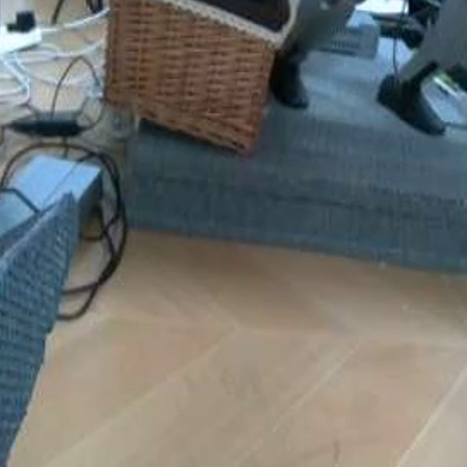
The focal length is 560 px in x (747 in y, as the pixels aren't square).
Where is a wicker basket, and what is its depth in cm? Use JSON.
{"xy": [188, 64], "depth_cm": 98.6}
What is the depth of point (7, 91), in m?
1.425
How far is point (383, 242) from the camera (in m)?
1.053
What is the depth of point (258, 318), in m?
0.892
